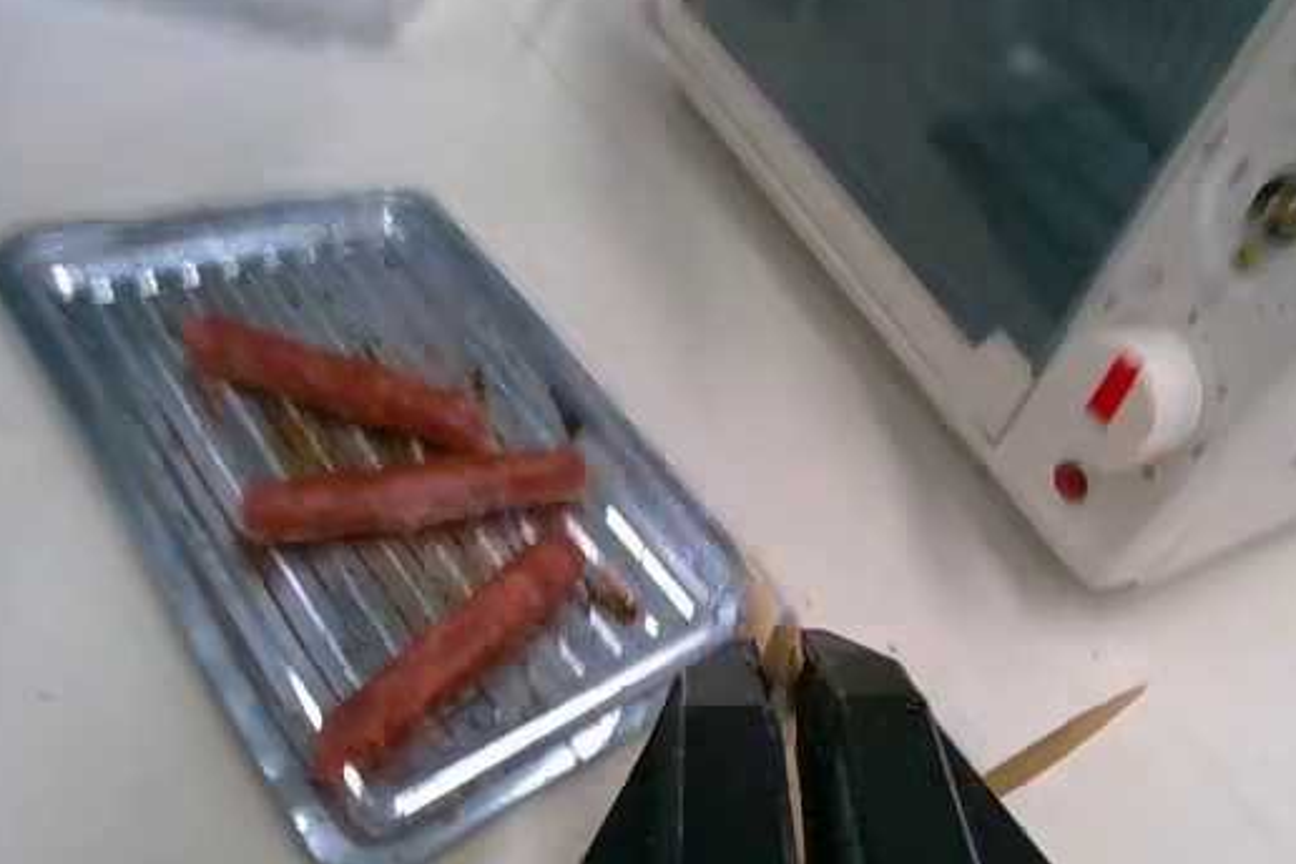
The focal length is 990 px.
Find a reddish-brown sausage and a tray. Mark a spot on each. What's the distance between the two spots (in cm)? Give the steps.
Reddish-brown sausage: pixel (491, 624), depth ≈ 25.8 cm
Tray: pixel (375, 272), depth ≈ 34.0 cm
Difference in the image plane ≈ 13.2 cm
Depth difference = 34.0 - 25.8 = 8.2 cm
Total distance = √(difference in the image plane² + depth difference²) = √(13.2² + 8.2²) = 15.5 cm
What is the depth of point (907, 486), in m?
0.35
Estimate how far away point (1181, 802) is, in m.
0.29
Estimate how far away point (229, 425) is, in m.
0.29
